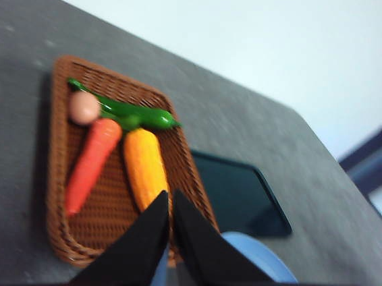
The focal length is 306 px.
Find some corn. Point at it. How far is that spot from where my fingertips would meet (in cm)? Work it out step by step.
Where the fingertips would meet: at (173, 198), depth: about 12.3 cm
Corn: at (144, 166), depth: about 38.0 cm
Forward = object depth - fingertip depth = 38.0 - 12.3 = 25.7 cm
Right of the fingertips: about -3.4 cm
Down from the fingertips: about 2.3 cm
Total distance = sqrt(forward^2 + right^2 + down^2) = sqrt(25.7^2 + (-3.4)^2 + 2.3^2) = 26.0 cm
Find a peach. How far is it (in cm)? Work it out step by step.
Pixel: (84, 107)
Edge pixels: (84, 91), (84, 125)
Span in the image = 125 - 91 = 34 px
Actual span: about 4.6 cm
Distance = focal length * actual span / span in the image = 306 * 4.6 / 34 = 41.4 cm
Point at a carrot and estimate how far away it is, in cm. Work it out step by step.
Pixel: (91, 164)
Edge pixels: (77, 161), (100, 173)
Span in the image = sqrt((100 - 77)^2 + (173 - 161)^2) = 26 px
Actual span: about 3.0 cm
Distance = focal length * actual span / span in the image = 306 * 3.0 / 26 = 35.3 cm
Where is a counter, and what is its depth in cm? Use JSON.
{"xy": [4, 83], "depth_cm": 41.4}
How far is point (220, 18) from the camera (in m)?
0.820
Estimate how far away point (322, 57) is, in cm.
102.3
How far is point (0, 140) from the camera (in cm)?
35.0
